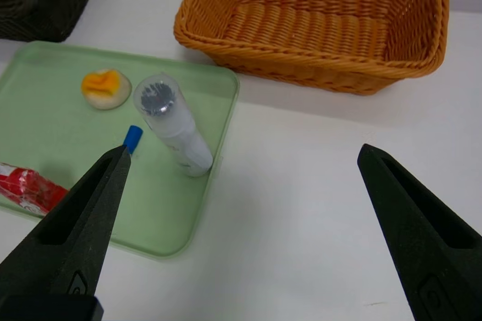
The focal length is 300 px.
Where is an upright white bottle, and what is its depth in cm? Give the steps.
Pixel: (174, 124)
Edges: (155, 135), (193, 117)
Span in the image = √((193 − 155)² + (135 − 117)²) = 42 px
Real span ≈ 3.8 cm
Distance from the camera = focal length × real span / span in the image = 300 × 3.8 / 42 = 27.1 cm
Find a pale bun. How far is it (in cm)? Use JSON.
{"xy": [106, 88], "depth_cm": 40.3}
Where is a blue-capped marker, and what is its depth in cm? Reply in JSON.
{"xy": [133, 138], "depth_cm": 39.1}
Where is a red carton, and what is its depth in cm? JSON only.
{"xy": [25, 188], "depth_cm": 29.6}
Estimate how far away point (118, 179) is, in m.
0.105
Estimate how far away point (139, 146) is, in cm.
40.0
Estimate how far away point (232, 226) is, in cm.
34.3
